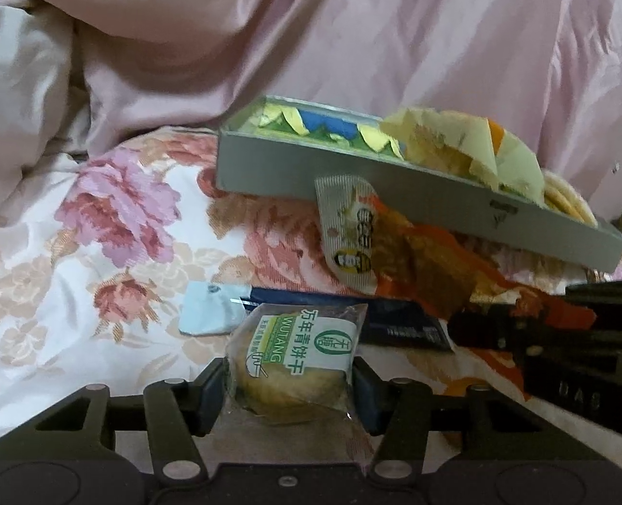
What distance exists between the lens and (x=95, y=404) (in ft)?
0.241

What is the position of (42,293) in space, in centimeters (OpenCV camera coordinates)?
(-16.6, 2.2, 17.7)

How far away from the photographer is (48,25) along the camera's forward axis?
196mm

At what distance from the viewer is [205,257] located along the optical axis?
0.785ft

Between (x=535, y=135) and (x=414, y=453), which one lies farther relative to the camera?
(x=535, y=135)

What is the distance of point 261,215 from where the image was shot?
0.813 feet

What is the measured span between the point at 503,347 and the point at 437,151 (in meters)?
0.143

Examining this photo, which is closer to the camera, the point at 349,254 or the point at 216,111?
the point at 349,254

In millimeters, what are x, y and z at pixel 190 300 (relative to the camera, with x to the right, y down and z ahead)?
(-72, 28, 206)

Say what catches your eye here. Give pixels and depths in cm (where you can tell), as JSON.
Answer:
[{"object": "small orange fruit", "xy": [458, 388]}, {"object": "clear green-labelled biscuit packet", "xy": [299, 357]}, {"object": "orange packet", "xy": [429, 266]}, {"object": "grey tray", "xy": [381, 188], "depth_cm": 20.5}, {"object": "long dark blue packet", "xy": [400, 323], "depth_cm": 22.3}]

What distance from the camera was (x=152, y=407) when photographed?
0.076 m

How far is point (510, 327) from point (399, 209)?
0.316ft

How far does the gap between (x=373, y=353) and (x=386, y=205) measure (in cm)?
8.7

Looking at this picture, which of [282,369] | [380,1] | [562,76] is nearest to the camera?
[282,369]

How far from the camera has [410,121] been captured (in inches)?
10.79

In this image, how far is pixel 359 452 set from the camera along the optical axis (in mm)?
143

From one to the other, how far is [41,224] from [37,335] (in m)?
0.121

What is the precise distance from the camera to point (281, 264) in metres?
0.246
